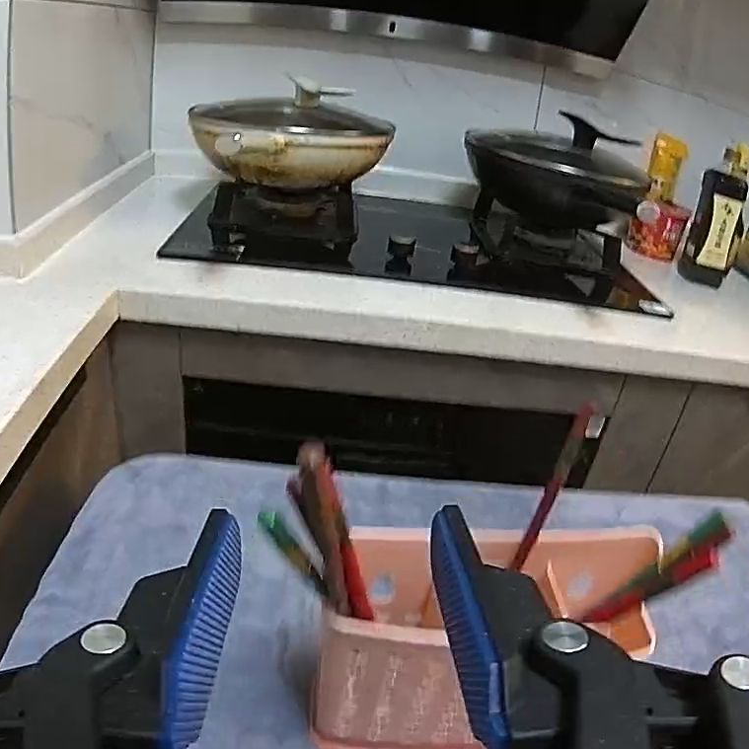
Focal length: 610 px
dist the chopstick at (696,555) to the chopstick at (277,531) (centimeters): 17
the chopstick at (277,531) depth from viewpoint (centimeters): 21
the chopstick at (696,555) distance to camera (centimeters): 21
